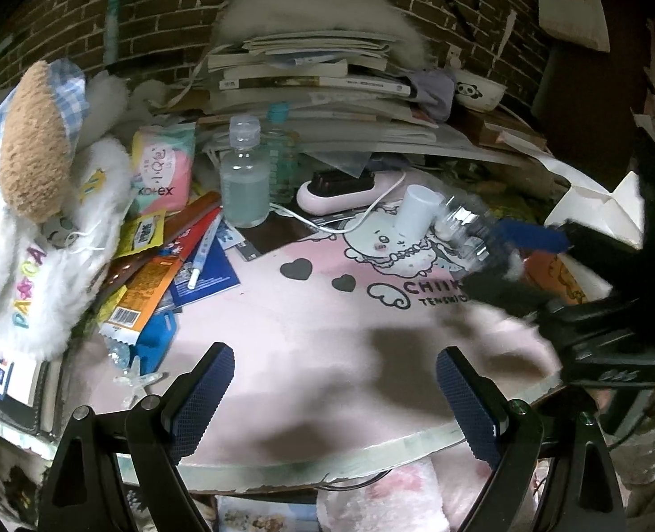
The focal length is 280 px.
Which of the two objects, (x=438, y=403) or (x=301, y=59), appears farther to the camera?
(x=301, y=59)

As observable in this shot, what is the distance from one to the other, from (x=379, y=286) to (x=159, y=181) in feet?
0.78

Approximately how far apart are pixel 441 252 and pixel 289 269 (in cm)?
17.3

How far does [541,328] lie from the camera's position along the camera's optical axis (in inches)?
3.95

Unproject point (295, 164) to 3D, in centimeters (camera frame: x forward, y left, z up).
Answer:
(28.6, 3.5, 11.1)

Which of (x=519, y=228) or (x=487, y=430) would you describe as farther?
(x=519, y=228)

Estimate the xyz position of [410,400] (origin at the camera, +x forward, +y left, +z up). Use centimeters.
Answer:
(17.2, -5.9, -9.5)

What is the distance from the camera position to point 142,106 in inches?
11.29

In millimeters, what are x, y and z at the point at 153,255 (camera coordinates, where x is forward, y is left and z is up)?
(203, 150, 9)

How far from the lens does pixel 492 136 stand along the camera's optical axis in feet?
1.12

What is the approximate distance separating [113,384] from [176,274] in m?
0.11

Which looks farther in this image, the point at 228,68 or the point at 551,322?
the point at 228,68

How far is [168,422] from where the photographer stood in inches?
2.38

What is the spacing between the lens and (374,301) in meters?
0.23

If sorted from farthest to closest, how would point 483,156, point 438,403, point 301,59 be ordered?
1. point 483,156
2. point 301,59
3. point 438,403

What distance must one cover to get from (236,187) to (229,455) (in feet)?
0.69

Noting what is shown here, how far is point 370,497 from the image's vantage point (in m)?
0.25

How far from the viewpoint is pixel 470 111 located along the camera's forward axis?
34.8cm

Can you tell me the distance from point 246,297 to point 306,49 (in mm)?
299

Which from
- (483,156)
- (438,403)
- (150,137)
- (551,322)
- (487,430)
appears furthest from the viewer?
(483,156)

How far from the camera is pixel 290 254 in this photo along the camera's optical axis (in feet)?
0.83

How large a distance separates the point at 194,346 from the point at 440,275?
9.35 inches

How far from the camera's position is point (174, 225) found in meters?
0.23
